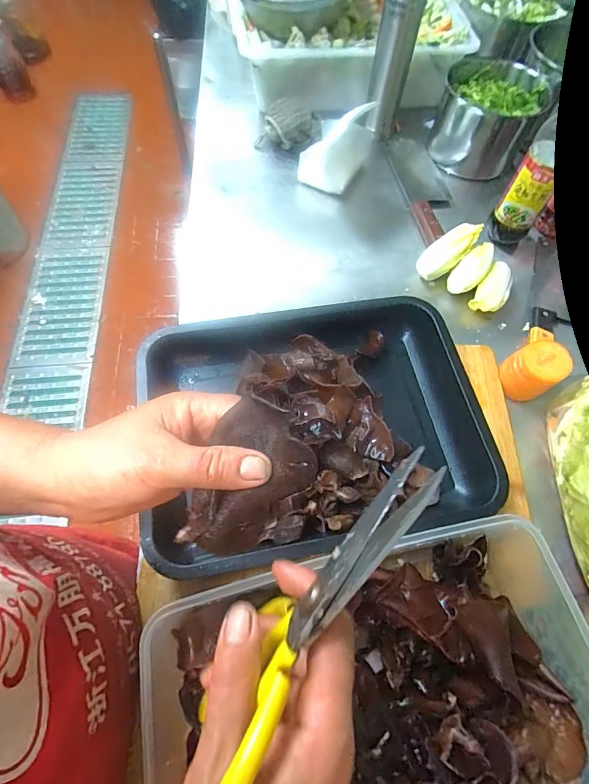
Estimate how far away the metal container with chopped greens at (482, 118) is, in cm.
69.5
